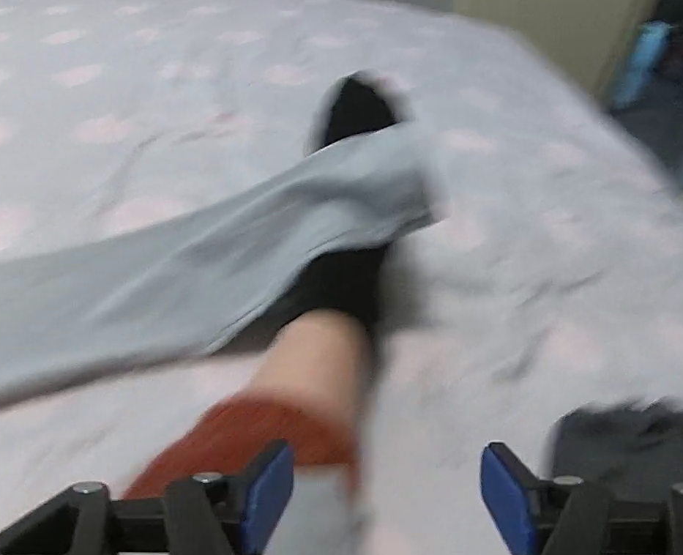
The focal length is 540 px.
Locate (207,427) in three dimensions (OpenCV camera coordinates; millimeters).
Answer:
(-70, 77, 269)

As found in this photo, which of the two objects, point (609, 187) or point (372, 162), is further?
point (609, 187)

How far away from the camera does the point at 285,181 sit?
1.284 feet

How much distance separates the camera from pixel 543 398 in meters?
0.39

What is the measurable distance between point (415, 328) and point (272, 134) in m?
0.30

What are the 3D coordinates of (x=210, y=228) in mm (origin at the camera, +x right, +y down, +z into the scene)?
(-99, -38, 403)

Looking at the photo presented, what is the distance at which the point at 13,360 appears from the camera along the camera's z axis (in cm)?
33.2

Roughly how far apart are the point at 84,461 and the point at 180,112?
1.424 feet

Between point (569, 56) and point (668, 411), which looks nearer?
point (668, 411)

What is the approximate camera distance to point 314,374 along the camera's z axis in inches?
11.94

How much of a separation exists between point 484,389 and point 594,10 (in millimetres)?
2055

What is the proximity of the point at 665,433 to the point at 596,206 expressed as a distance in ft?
1.13

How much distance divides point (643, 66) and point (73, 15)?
12.835 ft

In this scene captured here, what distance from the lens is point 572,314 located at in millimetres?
469

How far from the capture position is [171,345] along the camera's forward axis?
369 millimetres

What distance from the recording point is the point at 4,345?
0.34 m

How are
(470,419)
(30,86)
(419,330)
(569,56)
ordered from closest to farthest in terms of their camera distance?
(470,419) < (419,330) < (30,86) < (569,56)

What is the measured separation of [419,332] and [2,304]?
0.33 meters

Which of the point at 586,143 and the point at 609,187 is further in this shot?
the point at 586,143

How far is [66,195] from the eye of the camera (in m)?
0.47

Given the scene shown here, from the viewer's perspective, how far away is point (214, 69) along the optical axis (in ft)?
2.31

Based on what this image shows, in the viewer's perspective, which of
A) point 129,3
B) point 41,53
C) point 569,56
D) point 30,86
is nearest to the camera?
point 30,86

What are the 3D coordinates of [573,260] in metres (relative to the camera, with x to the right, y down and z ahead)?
(0.240, -0.021, 0.532)
